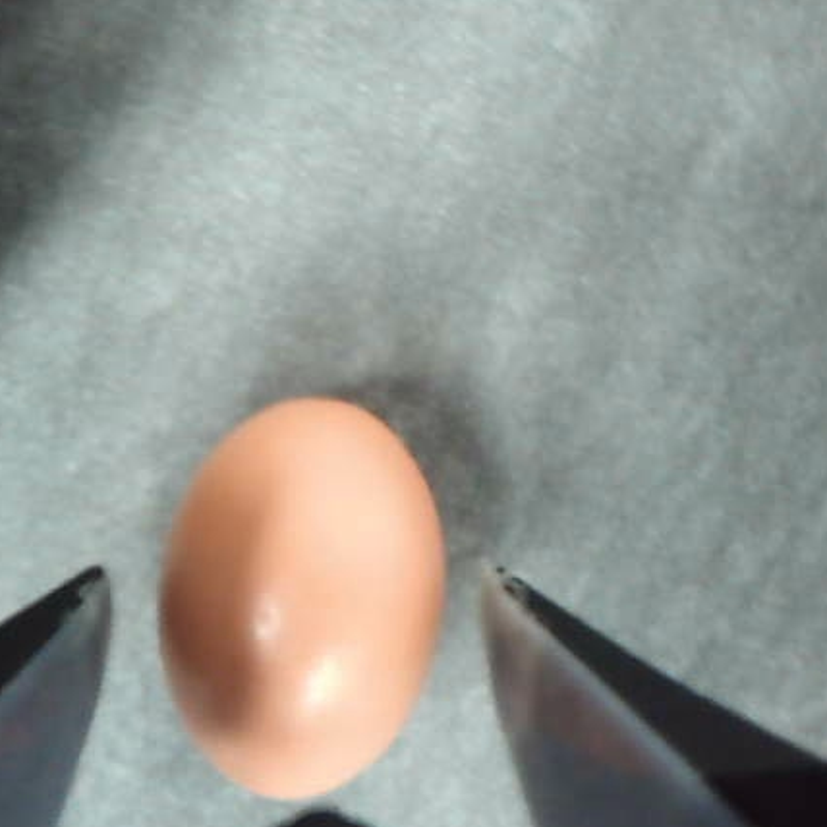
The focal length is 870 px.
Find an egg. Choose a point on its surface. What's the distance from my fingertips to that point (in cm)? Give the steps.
Where the fingertips would meet: at (310, 588), depth ≈ 13.4 cm
Egg: at (302, 596), depth ≈ 11.8 cm
Forward = object depth - fingertip depth = 11.8 - 13.4 = -1.6 cm
Right of the fingertips ≈ -0.1 cm
Down from the fingertips ≈ -0.2 cm
Total distance = √(forward² + right² + down²) = √((-1.6)² + (-0.1)² + (-0.2)²) = 1.6 cm
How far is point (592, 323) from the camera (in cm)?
15.5
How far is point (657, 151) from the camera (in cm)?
15.7
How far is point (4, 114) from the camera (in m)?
0.16
